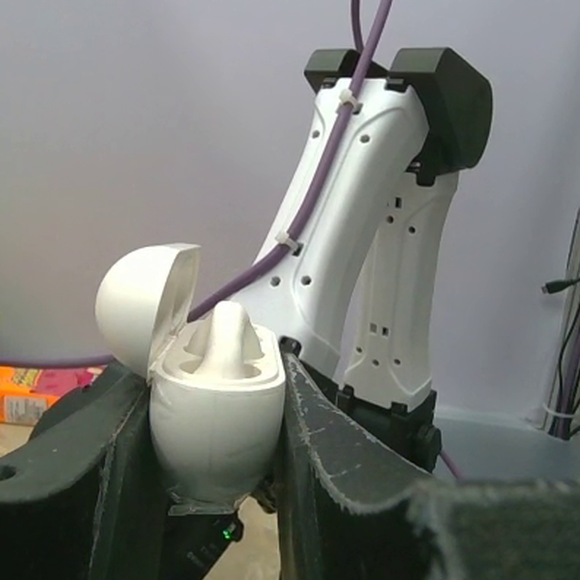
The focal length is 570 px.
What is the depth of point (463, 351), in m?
0.781
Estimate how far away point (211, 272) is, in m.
0.812
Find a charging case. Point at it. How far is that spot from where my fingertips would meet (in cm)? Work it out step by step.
Where the fingertips would meet: at (223, 369), depth ~ 14.8 cm
Charging case: at (214, 368), depth ~ 10.2 cm
Forward = object depth - fingertip depth = 10.2 - 14.8 = -4.6 cm
Right of the fingertips ~ 0.1 cm
Down from the fingertips ~ -0.8 cm
Straight-line distance = sqrt(forward**2 + right**2 + down**2) = sqrt((-4.6)**2 + 0.1**2 + (-0.8)**2) = 4.7 cm
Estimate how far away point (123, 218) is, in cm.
81.6
